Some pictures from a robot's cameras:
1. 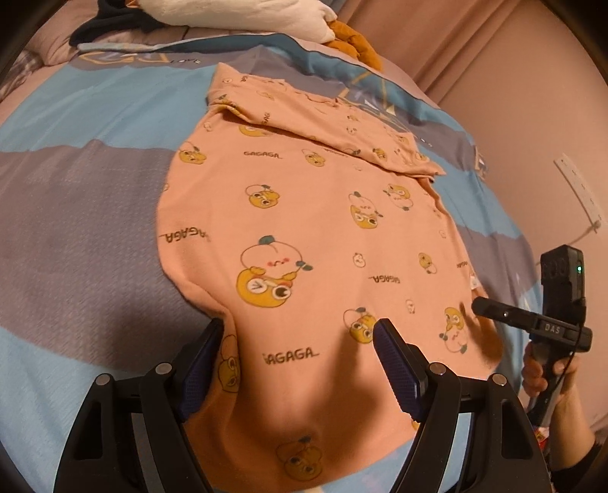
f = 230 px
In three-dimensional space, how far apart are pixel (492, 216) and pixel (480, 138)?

99.6 centimeters

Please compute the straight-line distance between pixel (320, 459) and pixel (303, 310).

8.7 centimeters

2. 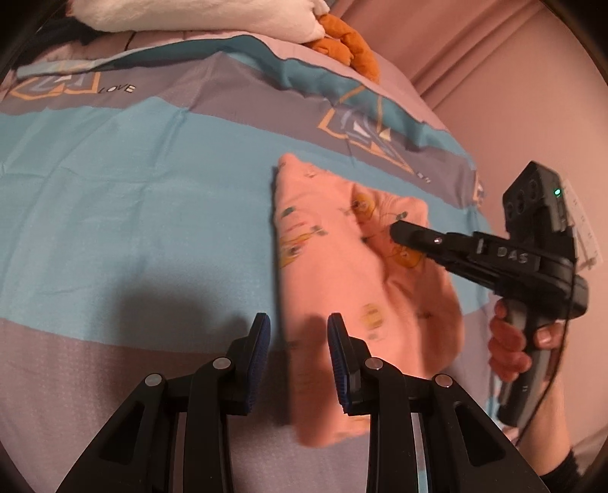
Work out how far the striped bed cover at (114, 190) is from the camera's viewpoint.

13.4 centimeters

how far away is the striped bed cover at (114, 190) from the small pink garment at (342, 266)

18.9 centimeters

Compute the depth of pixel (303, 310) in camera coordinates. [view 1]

13.3 centimeters

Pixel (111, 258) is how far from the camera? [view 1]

9.9 centimeters

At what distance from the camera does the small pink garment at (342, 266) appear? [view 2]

16.2 centimeters

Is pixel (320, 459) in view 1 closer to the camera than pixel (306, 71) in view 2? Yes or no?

Yes

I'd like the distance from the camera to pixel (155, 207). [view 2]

14.9 centimeters

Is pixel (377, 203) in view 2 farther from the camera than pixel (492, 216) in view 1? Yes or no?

No

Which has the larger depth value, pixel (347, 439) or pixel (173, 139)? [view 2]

Pixel (173, 139)

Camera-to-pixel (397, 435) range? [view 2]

4.6 centimeters

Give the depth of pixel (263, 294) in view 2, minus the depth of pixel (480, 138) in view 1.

-78.9 centimeters

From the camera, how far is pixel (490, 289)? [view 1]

25.9 centimeters

